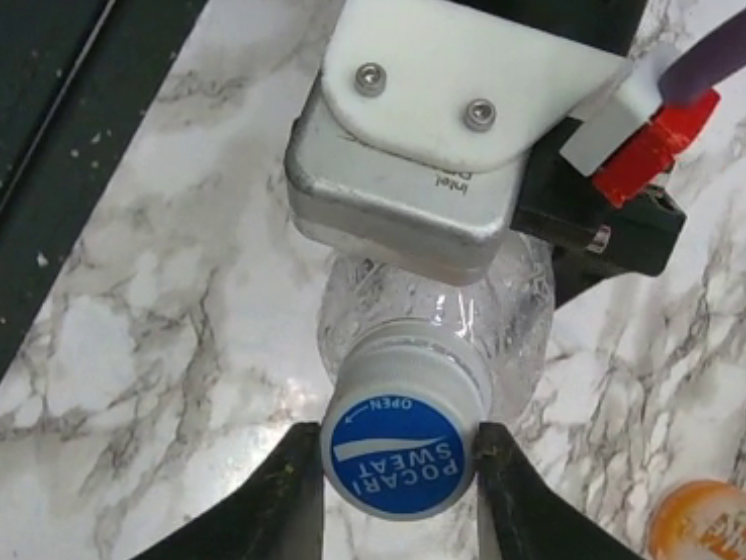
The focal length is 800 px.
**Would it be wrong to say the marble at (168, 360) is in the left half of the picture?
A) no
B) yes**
A

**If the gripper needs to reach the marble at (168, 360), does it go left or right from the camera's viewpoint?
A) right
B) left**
B

